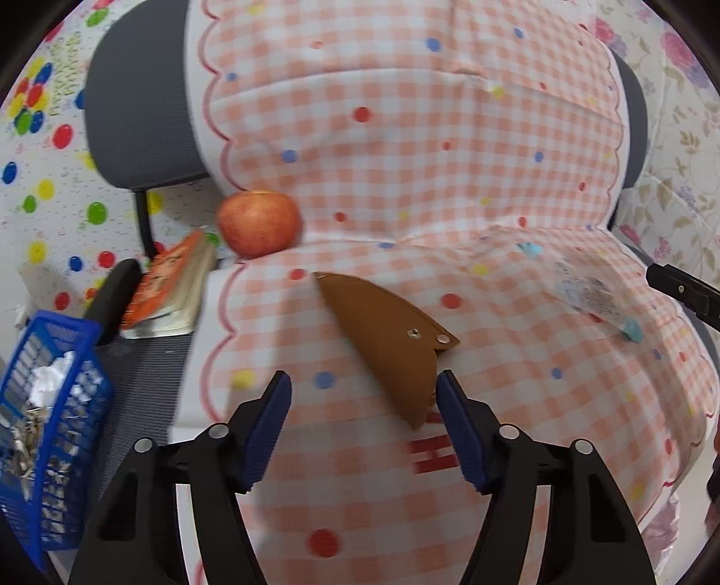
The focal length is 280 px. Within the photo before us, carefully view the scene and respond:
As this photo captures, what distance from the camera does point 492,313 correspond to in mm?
185

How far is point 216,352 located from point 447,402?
0.505 ft

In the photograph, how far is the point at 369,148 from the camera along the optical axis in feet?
0.749

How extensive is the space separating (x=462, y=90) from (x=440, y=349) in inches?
9.66

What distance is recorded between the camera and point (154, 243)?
0.265 m

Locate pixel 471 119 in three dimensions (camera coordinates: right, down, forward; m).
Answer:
(0.112, -0.191, 0.221)

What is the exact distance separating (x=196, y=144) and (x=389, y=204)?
0.678 ft

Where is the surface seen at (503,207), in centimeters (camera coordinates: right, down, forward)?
(18.0, -12.5, 30.5)

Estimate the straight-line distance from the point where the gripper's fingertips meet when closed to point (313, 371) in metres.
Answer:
0.043

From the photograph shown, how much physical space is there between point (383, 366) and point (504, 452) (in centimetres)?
8.8

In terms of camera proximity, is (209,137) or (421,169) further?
(421,169)

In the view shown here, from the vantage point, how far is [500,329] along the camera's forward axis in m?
0.173

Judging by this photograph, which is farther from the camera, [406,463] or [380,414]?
[380,414]

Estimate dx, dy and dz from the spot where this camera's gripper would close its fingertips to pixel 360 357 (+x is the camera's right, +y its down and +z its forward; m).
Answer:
(-0.001, -0.004, 0.037)

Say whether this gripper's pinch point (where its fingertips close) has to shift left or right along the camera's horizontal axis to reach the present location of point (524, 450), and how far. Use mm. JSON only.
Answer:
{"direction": "right", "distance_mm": 48}

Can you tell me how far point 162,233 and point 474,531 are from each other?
54.1 centimetres

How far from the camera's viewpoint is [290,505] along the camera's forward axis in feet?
0.349

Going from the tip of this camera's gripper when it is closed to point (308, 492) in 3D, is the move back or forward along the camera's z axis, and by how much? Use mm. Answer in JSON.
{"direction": "back", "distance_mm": 19}

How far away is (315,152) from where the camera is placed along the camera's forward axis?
229 millimetres

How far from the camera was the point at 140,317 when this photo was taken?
6.61 inches

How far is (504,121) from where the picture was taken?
8.66 inches

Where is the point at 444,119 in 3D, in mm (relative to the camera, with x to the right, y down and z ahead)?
(81, -181, 217)

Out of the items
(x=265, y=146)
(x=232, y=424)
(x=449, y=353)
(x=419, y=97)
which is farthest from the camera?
(x=265, y=146)

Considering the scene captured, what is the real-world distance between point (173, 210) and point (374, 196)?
33.8cm

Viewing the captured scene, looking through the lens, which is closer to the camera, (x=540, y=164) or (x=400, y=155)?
(x=400, y=155)

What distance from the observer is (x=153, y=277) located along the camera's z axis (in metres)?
0.203

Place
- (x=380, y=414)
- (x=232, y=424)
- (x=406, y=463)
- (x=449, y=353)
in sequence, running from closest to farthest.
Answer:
(x=232, y=424), (x=406, y=463), (x=380, y=414), (x=449, y=353)
